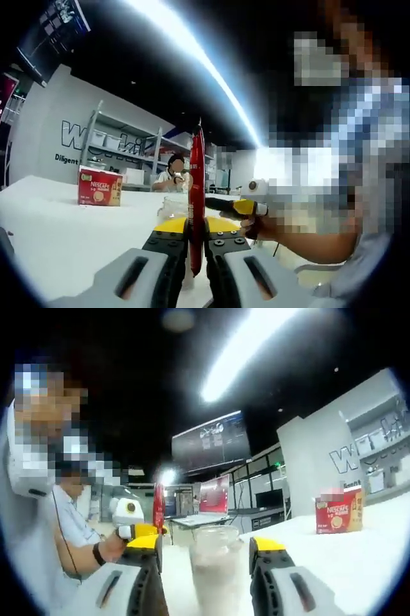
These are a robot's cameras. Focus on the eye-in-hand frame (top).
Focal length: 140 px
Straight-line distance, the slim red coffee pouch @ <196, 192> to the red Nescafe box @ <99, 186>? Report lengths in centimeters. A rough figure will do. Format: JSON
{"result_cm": 65}
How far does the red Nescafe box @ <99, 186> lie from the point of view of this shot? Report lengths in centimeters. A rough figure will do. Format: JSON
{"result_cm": 51}
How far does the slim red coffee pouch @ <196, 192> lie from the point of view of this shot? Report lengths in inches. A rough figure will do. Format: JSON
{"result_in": 4}
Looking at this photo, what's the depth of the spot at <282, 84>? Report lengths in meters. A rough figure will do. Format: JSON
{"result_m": 2.06}
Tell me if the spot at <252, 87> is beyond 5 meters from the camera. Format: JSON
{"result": false}
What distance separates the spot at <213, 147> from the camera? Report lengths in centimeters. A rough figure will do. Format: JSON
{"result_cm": 516}
